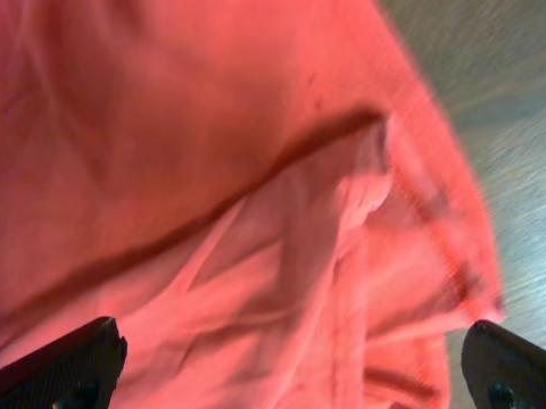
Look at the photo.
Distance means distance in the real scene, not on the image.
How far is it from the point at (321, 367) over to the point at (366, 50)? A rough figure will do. It's about 16 centimeters.
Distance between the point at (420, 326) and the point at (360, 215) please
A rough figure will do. approx 6 centimeters
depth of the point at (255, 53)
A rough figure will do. It's 18 centimeters away.
